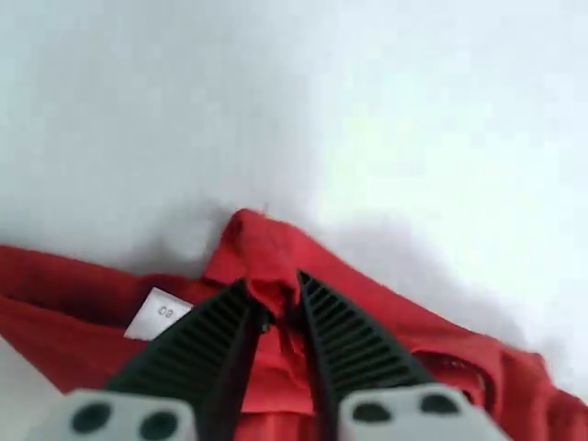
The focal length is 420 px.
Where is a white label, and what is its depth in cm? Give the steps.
Pixel: (159, 312)
Edge pixels: (145, 340), (173, 296)
Apparent span = √((173 − 145)² + (340 − 296)²) = 52 px
Real span ≈ 1.7 cm
Distance from the camera = focal length × real span ÷ apparent span = 420 × 1.7 ÷ 52 = 13.7 cm
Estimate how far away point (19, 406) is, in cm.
15.9
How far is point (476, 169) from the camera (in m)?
0.159
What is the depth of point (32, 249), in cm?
15.3
